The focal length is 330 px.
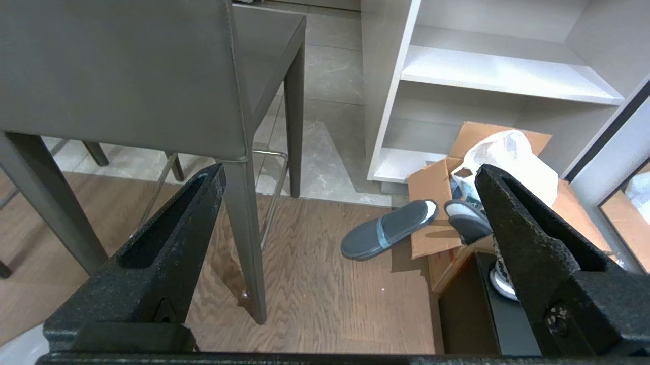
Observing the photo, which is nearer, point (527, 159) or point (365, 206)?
point (527, 159)

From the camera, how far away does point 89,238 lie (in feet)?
2.073

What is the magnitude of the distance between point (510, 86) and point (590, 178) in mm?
378

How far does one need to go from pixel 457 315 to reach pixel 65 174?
48.82 inches

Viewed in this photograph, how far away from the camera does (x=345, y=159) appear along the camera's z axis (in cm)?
123.9

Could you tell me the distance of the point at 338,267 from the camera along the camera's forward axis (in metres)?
0.921

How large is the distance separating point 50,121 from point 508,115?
131.4 centimetres

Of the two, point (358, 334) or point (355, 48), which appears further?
point (355, 48)

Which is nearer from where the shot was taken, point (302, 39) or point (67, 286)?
point (302, 39)

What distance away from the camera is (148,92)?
35.4 cm

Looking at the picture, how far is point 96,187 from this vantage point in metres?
1.034

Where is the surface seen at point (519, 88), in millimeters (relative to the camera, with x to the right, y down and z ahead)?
(458, -231, 789)

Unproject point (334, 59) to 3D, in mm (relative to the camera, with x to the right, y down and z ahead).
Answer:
(29, -692, 1805)

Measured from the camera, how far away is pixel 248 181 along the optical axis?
18.06 inches

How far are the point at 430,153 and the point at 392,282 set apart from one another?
1.523ft

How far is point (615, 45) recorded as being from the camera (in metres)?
0.831

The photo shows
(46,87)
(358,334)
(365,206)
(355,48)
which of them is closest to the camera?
(46,87)

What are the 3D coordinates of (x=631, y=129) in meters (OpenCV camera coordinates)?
(0.736, -0.136, 0.796)

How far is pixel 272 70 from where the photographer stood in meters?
0.497

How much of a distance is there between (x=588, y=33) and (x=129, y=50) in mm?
1144

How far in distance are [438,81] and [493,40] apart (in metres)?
0.344

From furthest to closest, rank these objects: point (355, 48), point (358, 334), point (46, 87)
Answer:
point (355, 48) > point (358, 334) > point (46, 87)

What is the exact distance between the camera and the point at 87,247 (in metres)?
0.631
